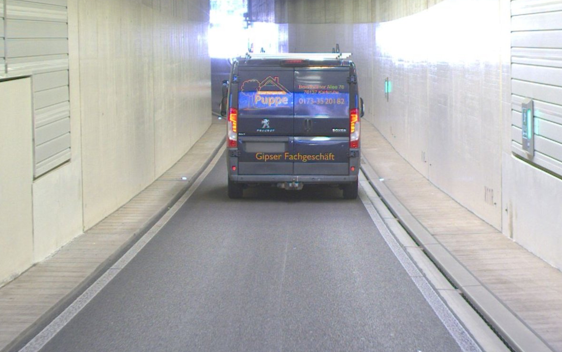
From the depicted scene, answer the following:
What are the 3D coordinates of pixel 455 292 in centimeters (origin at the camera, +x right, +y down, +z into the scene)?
(151, 100, 1405)

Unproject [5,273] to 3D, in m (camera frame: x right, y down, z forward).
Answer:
(-2.23, 0.79, 13.25)

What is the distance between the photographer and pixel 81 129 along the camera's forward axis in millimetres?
17757

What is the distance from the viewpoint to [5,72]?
43.6ft

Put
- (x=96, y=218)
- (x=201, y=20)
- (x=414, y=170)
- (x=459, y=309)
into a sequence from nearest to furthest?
(x=459, y=309), (x=96, y=218), (x=414, y=170), (x=201, y=20)

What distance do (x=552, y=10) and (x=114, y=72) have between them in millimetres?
7090

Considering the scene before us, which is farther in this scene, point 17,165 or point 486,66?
point 486,66

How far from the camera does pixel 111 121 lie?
20622mm

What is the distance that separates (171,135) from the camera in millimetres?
29332

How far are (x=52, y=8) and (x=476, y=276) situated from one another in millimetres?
4809

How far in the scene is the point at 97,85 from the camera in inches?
751

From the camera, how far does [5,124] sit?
13.3 meters

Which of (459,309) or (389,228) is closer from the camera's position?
(459,309)

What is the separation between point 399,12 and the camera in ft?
139

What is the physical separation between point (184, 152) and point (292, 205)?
26.6 ft

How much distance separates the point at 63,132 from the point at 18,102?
2.29 m

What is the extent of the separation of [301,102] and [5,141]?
10.9m

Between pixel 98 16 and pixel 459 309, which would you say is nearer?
pixel 459 309

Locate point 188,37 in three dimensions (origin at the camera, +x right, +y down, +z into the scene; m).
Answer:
(-1.94, -2.88, 34.13)

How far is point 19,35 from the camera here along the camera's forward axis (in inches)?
551

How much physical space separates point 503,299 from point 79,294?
138 inches

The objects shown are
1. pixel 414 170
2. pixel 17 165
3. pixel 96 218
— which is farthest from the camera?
pixel 414 170

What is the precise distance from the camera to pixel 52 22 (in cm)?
1573
